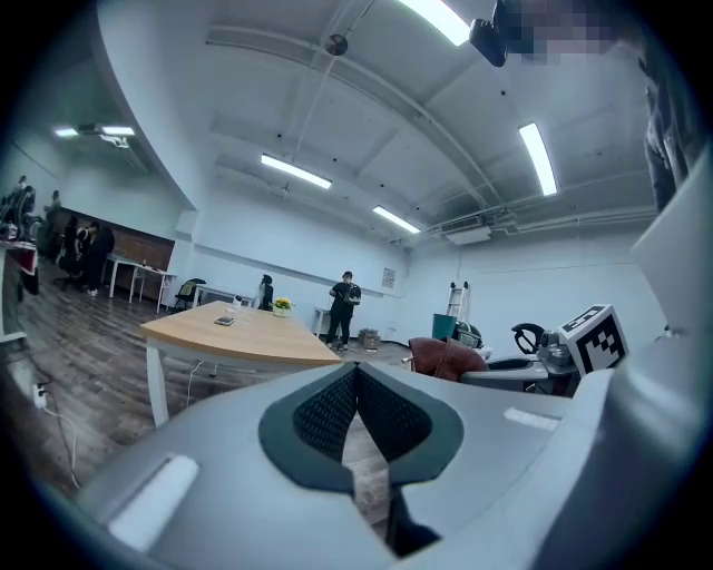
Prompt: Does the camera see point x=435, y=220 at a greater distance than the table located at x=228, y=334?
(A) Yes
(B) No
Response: A

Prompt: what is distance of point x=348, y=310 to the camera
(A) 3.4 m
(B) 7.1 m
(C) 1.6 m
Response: A

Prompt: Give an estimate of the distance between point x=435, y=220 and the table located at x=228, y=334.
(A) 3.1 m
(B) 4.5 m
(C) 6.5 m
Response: B

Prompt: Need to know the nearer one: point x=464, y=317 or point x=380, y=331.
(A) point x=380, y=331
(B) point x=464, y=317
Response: B

